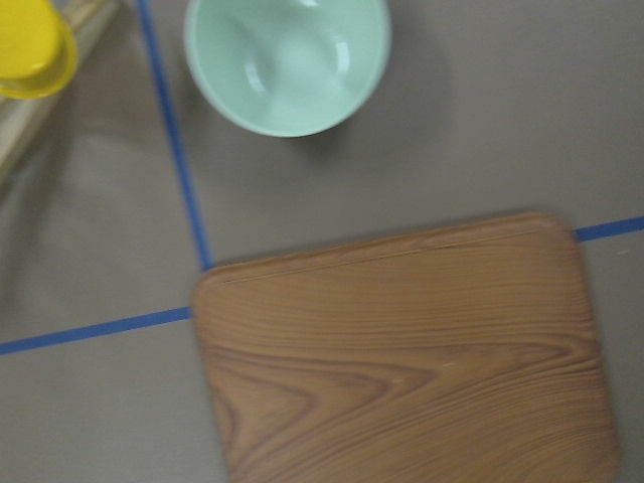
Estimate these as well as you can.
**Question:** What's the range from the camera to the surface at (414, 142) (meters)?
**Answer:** ~0.362 meters

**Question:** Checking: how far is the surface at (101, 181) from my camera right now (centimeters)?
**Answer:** ~39.4 centimeters

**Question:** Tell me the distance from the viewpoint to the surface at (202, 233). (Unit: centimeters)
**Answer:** ~38.6 centimeters

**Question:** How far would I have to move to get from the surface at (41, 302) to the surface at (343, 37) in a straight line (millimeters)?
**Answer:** ~334 millimeters

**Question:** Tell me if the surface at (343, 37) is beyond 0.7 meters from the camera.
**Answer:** no

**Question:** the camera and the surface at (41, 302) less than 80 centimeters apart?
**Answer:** yes

